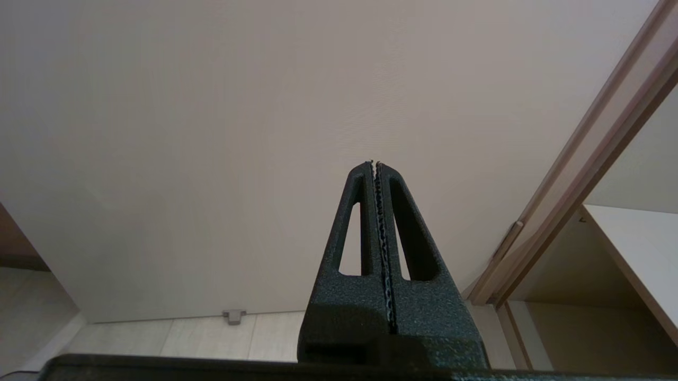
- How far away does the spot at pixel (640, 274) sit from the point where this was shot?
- ~514 mm
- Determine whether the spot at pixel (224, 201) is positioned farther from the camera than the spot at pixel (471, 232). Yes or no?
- no
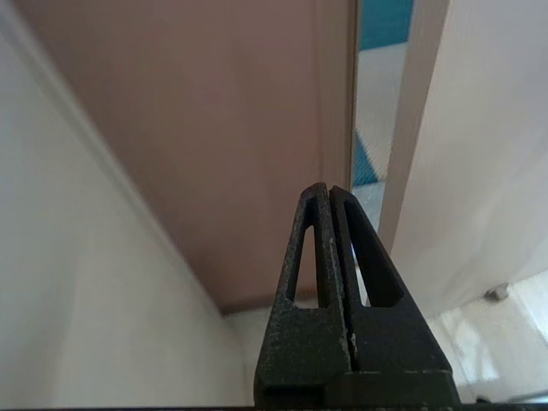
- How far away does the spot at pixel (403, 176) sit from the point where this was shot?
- ~401 mm
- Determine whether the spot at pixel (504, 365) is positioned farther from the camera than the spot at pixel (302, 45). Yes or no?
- yes
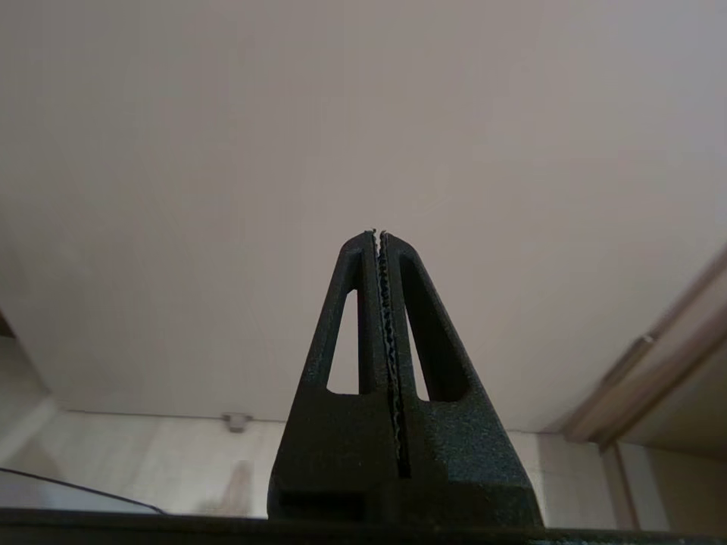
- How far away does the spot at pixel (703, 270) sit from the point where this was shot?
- ~615 mm
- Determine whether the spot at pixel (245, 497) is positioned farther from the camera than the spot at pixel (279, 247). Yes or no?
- yes
